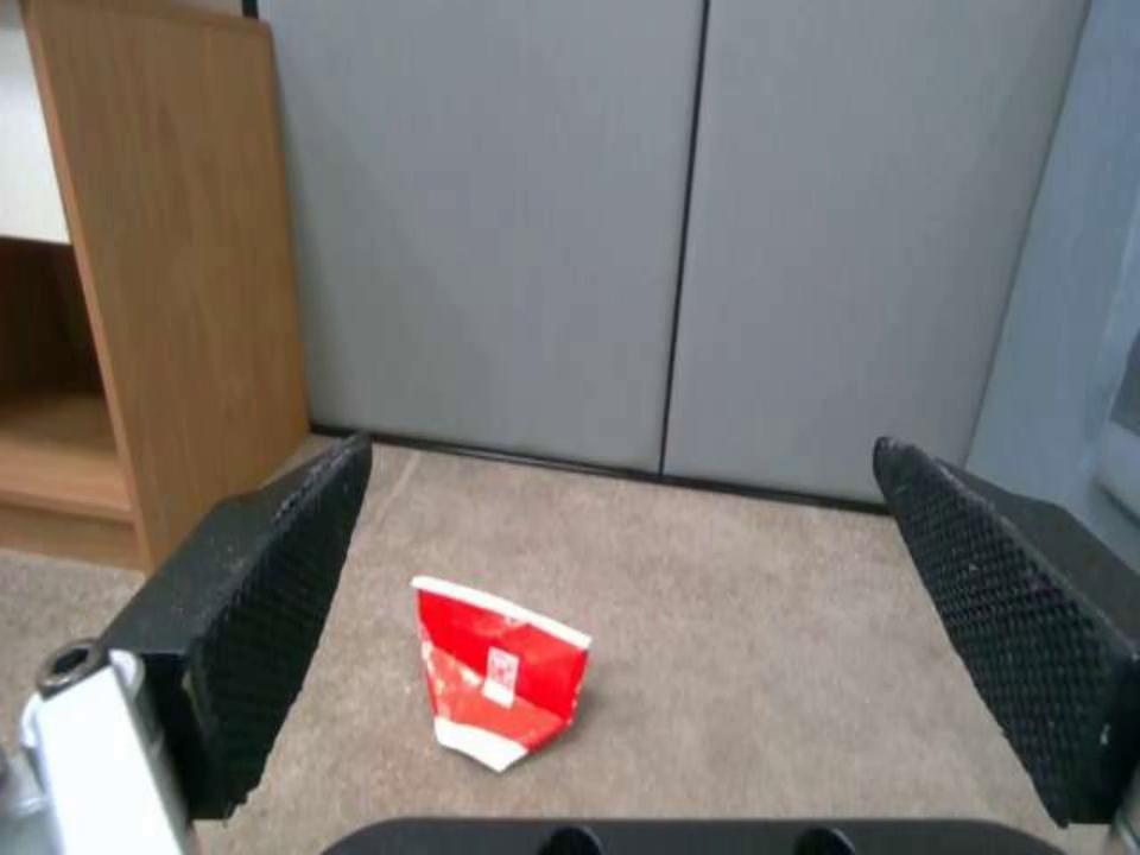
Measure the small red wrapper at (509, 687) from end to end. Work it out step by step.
Physical size ≈ 14.0 cm
Edge pixels: (423, 661), (575, 707)
Size in the image = sqrt((575 - 423)^2 + (707 - 661)^2) = 159 px
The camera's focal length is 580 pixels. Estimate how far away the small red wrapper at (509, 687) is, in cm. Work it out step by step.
Distance from the camera = focal length * physical size / size in the image = 580 * 14.0 / 159 = 51.1 cm
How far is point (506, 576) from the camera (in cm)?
69.1
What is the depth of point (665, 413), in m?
0.85
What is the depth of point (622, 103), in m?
0.71
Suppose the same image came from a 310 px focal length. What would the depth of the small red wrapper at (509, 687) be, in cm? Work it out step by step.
Distance from the camera = focal length * physical size / size in the image = 310 * 14.0 / 159 = 27.3 cm
